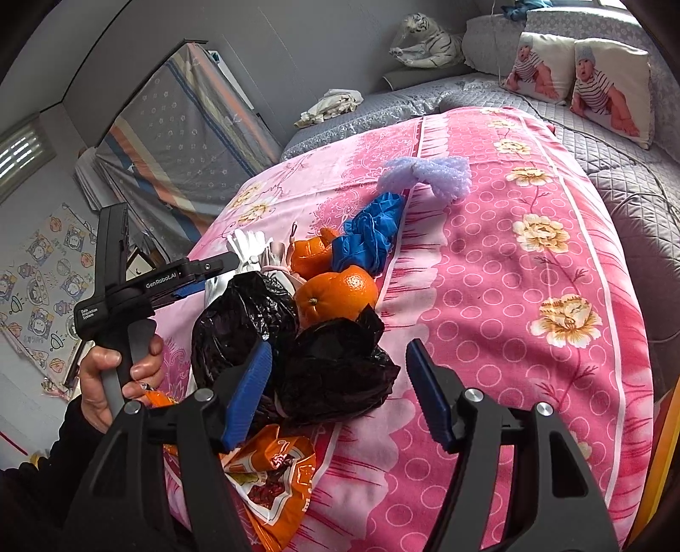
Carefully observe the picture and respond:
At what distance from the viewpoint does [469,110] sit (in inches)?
14.50

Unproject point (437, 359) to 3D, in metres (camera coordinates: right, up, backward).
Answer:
(0.061, -0.052, -0.148)

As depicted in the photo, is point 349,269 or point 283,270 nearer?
point 349,269

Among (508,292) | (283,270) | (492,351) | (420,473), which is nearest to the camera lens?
(420,473)

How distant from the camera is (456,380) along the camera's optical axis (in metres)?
0.084

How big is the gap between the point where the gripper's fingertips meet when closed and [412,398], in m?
0.056

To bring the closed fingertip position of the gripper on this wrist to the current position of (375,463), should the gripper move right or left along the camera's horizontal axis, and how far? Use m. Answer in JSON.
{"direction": "right", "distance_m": 0.019}

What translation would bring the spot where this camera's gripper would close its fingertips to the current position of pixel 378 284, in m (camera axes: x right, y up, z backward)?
(0.032, 0.029, -0.091)

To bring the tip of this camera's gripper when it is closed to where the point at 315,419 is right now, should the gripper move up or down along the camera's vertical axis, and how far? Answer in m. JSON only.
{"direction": "down", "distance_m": 0.047}

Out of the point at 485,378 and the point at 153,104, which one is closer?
the point at 485,378

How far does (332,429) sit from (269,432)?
0.044 m

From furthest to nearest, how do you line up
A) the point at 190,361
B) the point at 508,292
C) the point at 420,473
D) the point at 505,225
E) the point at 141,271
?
the point at 141,271, the point at 190,361, the point at 505,225, the point at 508,292, the point at 420,473

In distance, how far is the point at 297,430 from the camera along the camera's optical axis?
15.7 centimetres

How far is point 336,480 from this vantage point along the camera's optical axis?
12.3 cm

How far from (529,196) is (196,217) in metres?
2.461

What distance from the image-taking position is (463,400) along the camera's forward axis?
70mm

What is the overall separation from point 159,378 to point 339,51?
93.69 inches

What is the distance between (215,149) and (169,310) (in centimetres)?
178.1

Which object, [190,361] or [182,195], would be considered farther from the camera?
[182,195]

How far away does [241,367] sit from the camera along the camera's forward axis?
0.094m

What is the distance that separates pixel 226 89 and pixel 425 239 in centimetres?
200.7

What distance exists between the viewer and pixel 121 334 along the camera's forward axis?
165 mm

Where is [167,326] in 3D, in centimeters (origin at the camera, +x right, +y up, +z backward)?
(-27.9, -8.2, -35.1)

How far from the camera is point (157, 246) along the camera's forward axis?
7.656 feet

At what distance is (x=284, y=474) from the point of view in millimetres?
124

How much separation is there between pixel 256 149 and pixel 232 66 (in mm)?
963

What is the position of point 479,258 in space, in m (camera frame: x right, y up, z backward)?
(0.109, 0.014, -0.184)
